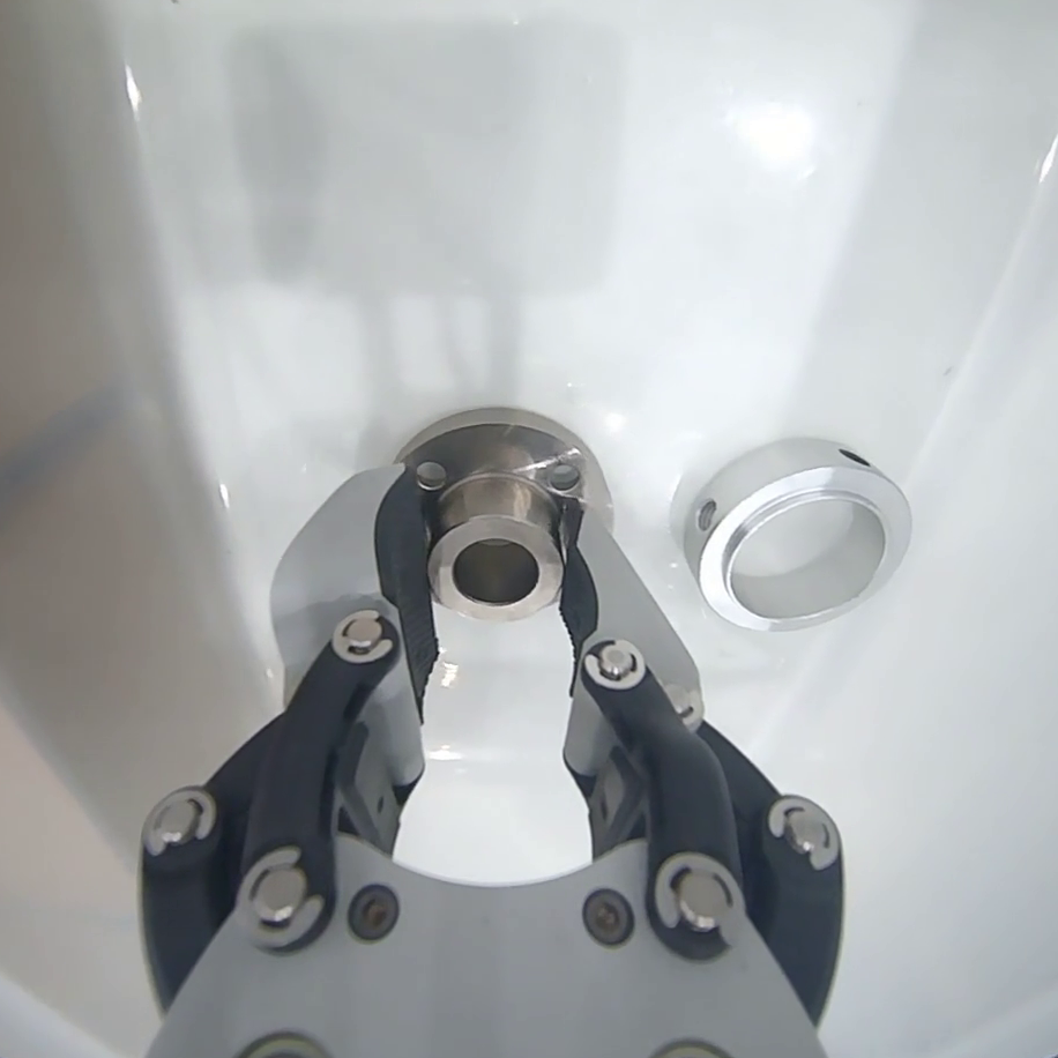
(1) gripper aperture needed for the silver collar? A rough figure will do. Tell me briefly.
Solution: Roughly 5 centimetres.
